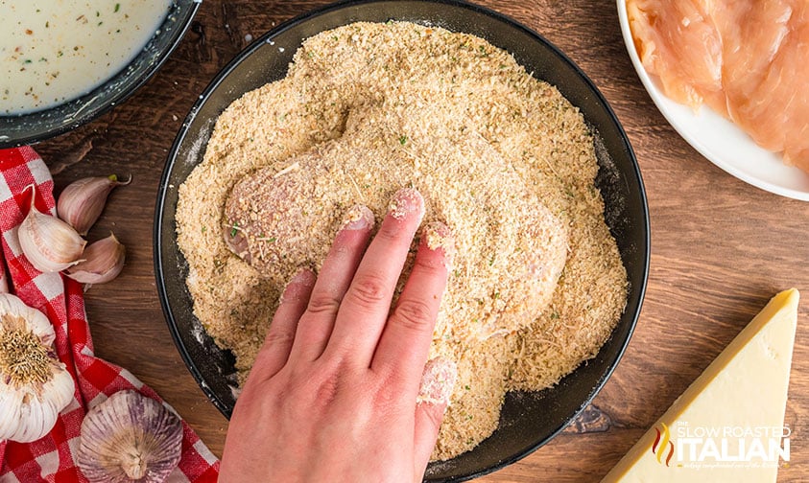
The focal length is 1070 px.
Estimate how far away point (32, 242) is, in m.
0.462
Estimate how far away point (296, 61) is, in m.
0.447
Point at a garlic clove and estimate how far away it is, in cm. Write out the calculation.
Location: (49, 241)
Endpoints: (22, 220), (77, 263)
Size in pixels = √((77 − 22)² + (263 − 220)²) = 70 px
Actual size ≈ 3.0 cm
Distance from the camera = focal length × actual size / size in pixels = 1070 × 3.0 / 70 = 45.9 cm
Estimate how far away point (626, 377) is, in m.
0.486
